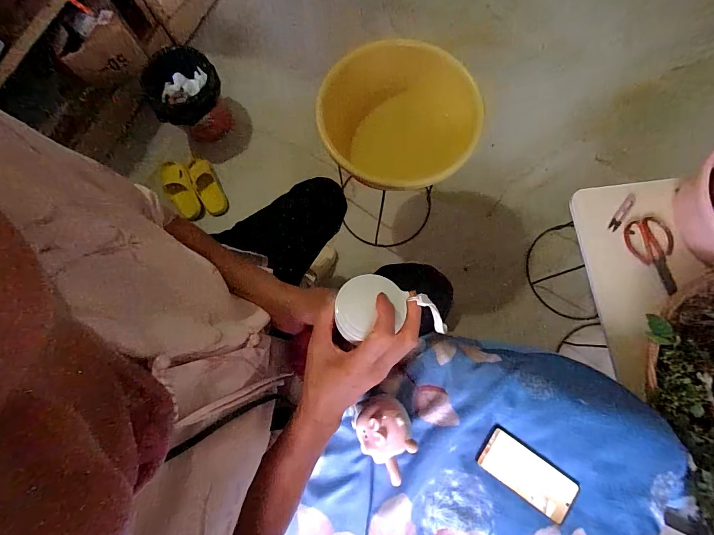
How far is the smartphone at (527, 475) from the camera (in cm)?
59.7
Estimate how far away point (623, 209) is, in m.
0.837
